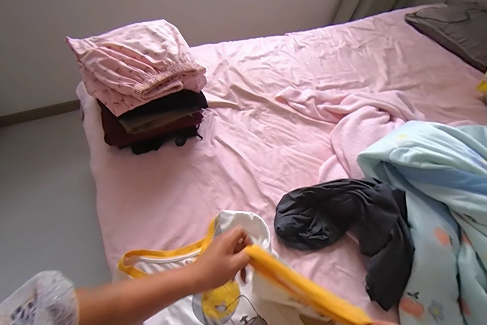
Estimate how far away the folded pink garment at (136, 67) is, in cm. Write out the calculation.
Opposite edges: (82, 80), (189, 48)
Actual size ≈ 27.0 cm
Size in the image = √((189 − 82)² + (80 − 48)²) = 112 px
Focal length ≈ 260 px
Distance from the camera = focal length × actual size ÷ size in the image = 260 × 27.0 ÷ 112 = 62.7 cm
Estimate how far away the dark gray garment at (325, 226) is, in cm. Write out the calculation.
Opposite edges: (275, 232), (410, 233)
Actual size ≈ 27.1 cm
Size in the image = √((410 − 275)² + (233 − 232)²) = 135 px
Distance from the camera = focal length × actual size ÷ size in the image = 260 × 27.1 ÷ 135 = 52.2 cm
